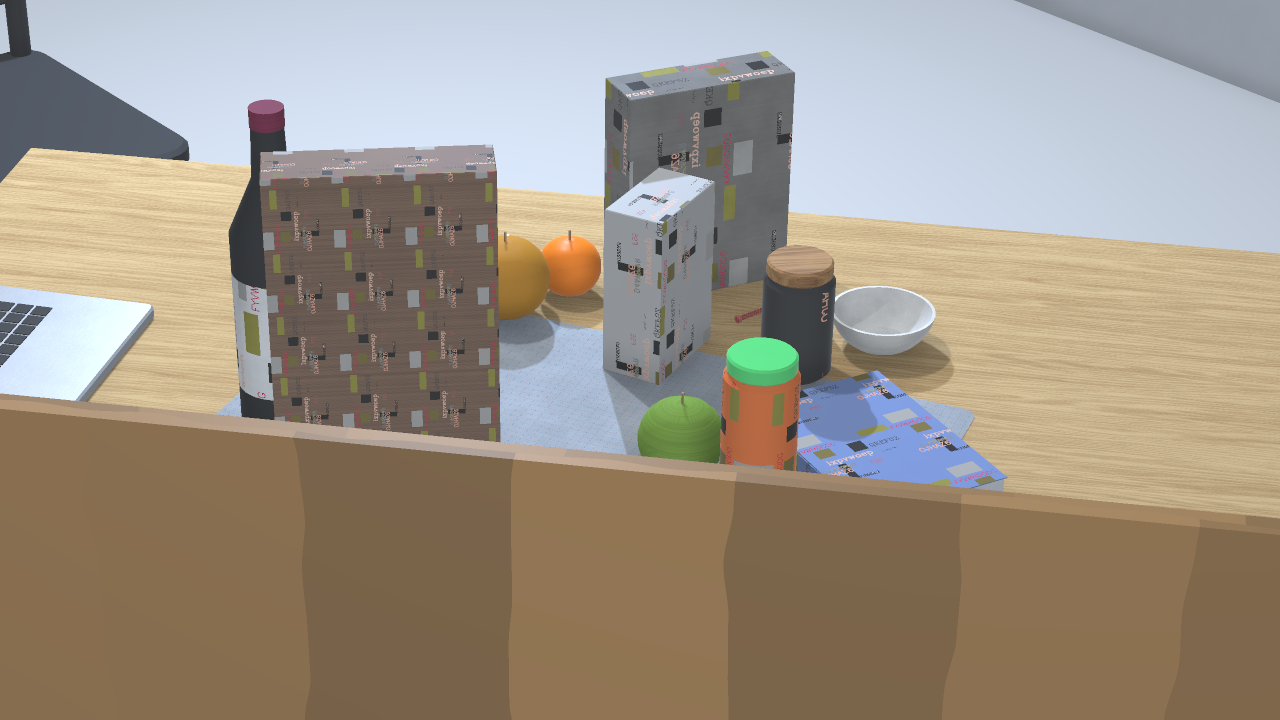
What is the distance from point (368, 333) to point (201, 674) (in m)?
0.348

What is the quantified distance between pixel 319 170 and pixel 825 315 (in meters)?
0.519

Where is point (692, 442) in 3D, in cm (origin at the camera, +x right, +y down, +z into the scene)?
(4.4, 6.9, 215.0)

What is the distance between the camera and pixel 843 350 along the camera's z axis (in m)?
2.396

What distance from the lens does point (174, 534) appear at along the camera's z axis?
5.925ft

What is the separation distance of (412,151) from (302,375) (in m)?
0.207

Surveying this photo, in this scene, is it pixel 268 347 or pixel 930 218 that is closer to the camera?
pixel 268 347

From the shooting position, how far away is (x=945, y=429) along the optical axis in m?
2.237

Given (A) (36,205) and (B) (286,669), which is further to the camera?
(A) (36,205)

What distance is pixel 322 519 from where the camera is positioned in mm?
1779

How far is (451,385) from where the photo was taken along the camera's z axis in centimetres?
211.7

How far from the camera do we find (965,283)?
251.8cm

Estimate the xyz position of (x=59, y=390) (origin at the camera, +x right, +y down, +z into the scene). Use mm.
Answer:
(-519, 27, 2286)

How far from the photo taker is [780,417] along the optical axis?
2078mm

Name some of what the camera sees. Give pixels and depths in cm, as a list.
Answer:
- jar (801,306): 229.0 cm

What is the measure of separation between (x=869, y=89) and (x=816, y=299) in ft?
7.536

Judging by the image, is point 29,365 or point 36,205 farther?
point 36,205

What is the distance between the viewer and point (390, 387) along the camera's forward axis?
2111mm
